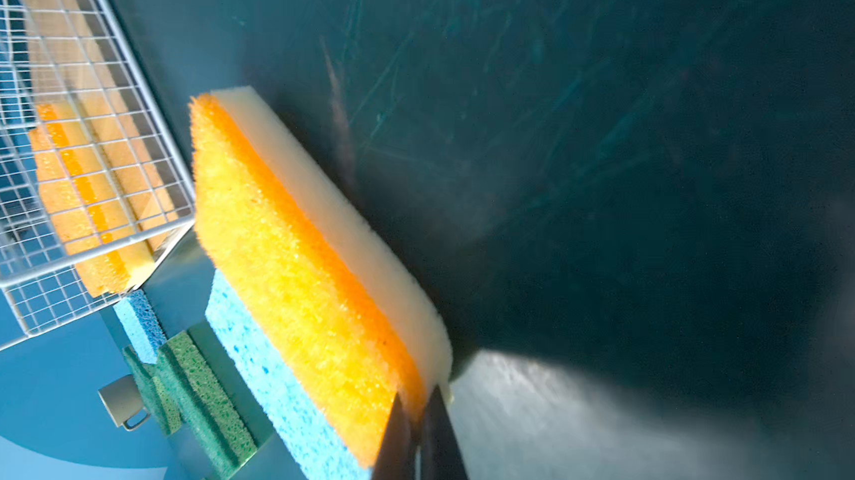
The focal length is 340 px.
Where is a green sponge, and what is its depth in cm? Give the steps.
Location: (195, 389)
Edge pixels: (166, 342), (241, 466)
Span in pixels = sqrt((241 - 166)**2 + (466 - 342)**2) = 145 px
Actual span ~ 11.5 cm
Distance from the camera = focal length * actual span / span in pixels = 340 * 11.5 / 145 = 27.0 cm
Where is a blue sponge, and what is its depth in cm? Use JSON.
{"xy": [339, 479], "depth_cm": 15.3}
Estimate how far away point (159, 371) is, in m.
0.31
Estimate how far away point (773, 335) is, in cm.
5.8
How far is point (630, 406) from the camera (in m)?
0.08
